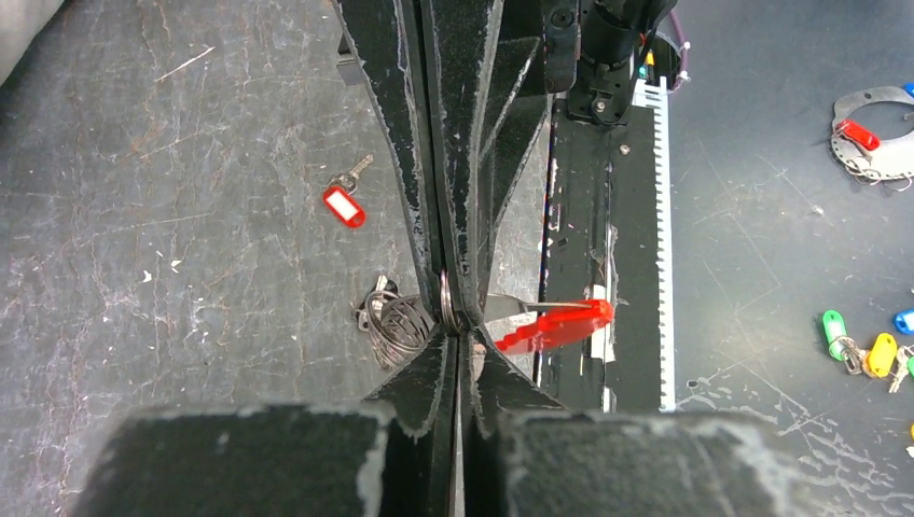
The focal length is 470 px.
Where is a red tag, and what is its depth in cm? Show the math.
Location: (341, 204)
Endpoints: (326, 189), (361, 224)
Apparent span = √((361 - 326)² + (224 - 189)²) = 49 px
Actual span ≈ 4.9 cm
Distance = focal length · actual span / apparent span = 470 · 4.9 / 49 = 47.0 cm
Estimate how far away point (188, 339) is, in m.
0.392
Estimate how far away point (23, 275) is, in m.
0.394
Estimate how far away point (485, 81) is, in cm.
9.6
